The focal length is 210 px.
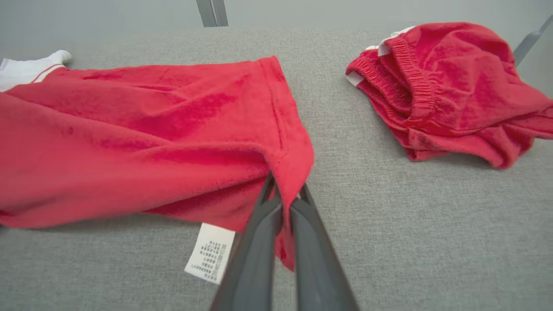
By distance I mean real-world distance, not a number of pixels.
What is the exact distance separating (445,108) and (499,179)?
0.08 meters

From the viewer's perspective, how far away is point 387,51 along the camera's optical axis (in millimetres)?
213

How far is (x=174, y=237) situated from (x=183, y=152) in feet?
0.21

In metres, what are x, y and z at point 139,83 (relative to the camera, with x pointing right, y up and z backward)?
(-0.145, 0.077, -0.225)

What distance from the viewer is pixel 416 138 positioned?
16.3cm

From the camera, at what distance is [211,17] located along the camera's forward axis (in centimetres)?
61.1

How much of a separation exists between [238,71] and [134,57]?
0.575 feet

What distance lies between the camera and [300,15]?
0.60 metres

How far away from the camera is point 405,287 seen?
13.6 centimetres

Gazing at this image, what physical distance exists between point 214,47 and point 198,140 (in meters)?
0.18

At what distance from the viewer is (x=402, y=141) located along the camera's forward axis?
17.8 centimetres

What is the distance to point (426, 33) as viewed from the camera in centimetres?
20.6

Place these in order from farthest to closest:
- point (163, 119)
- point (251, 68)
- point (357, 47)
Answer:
1. point (357, 47)
2. point (251, 68)
3. point (163, 119)

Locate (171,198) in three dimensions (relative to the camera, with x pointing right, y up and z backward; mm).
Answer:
(-74, -31, -152)

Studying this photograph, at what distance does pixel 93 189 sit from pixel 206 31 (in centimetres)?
29.7

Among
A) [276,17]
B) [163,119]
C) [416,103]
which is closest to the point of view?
[416,103]

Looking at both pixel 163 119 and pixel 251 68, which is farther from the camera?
pixel 251 68

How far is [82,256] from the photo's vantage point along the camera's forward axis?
15.1cm

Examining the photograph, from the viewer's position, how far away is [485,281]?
0.13 m

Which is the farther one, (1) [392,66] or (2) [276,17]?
(2) [276,17]

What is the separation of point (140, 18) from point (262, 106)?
67.1cm

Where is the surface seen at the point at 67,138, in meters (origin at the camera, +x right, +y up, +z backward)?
(-0.190, 0.015, -0.188)
